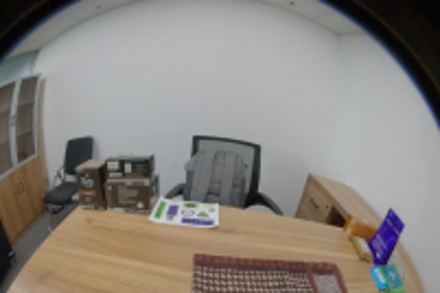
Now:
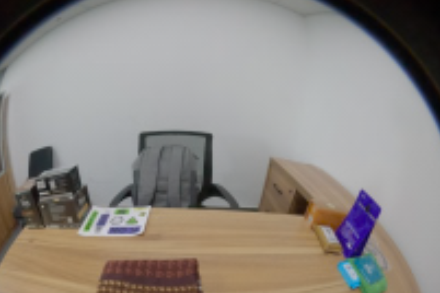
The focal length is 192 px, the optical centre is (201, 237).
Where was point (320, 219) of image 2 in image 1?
[357, 231]
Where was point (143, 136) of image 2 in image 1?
[196, 140]
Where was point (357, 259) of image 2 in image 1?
[384, 266]
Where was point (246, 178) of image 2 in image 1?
[282, 190]
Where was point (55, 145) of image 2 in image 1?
[96, 136]
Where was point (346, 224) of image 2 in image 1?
[377, 236]
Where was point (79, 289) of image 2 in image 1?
[160, 270]
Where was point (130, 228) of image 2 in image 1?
[202, 221]
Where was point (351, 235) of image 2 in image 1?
[380, 246]
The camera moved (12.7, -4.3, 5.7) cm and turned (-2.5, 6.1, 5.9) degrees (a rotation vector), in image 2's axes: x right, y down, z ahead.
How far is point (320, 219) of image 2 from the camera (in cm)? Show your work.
In image 1: (357, 231)
Lens distortion: too large to triangulate
Depth: about 52.8 cm
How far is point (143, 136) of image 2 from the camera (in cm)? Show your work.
In image 1: (196, 140)
Lens distortion: too large to triangulate
Depth: about 91.7 cm
